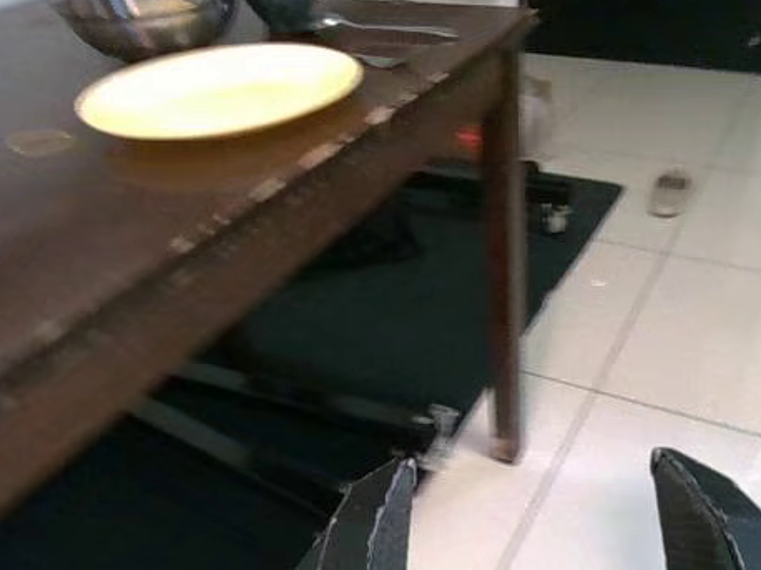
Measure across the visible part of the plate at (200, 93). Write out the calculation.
Actual size ≈ 21.0 cm
Edges: (77, 111), (362, 70)
Size in the image = √((362 − 77)² + (111 − 70)²) = 288 px
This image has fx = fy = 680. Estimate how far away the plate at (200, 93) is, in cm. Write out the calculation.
Depth = focal length × actual size ÷ size in the image = 680 × 21.0 ÷ 288 = 49.6 cm
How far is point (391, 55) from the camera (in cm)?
60.4
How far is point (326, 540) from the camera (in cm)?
8.5
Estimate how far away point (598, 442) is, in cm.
116.5
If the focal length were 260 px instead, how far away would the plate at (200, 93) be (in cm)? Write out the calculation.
Depth = focal length × actual size ÷ size in the image = 260 × 21.0 ÷ 288 = 19.0 cm
